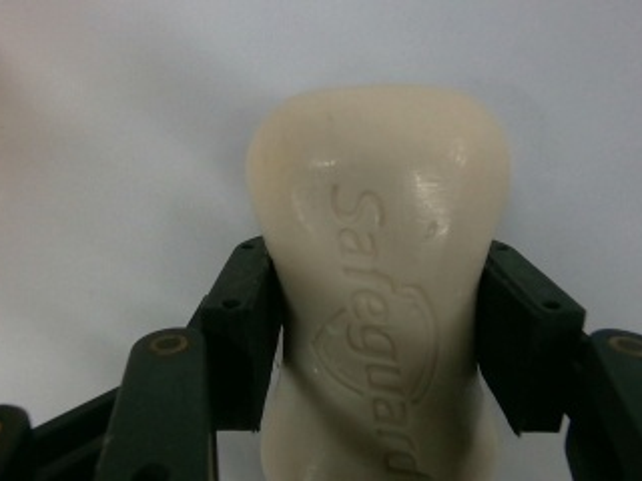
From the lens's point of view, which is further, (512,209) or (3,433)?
(512,209)

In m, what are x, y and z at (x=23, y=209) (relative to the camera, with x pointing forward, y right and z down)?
(0.109, -0.074, -0.008)

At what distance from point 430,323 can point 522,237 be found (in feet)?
0.144

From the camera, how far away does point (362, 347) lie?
3.03 inches

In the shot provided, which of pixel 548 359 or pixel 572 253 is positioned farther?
pixel 572 253

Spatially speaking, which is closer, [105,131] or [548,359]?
[548,359]

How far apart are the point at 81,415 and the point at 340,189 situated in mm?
52

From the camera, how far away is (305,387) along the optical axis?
81 mm

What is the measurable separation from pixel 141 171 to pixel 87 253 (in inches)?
1.00

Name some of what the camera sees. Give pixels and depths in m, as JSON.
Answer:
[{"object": "cream soap bar", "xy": [380, 249], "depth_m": 0.075}]

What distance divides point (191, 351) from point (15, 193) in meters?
0.076

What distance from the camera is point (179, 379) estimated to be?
6.0 centimetres

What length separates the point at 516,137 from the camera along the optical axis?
0.332 feet

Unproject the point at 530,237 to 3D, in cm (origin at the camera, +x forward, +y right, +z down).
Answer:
(10.4, 5.1, -0.1)

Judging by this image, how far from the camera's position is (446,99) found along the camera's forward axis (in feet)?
0.263

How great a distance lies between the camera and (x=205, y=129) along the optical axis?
0.104 meters

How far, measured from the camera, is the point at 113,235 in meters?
0.109

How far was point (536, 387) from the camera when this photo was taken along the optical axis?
0.070 metres
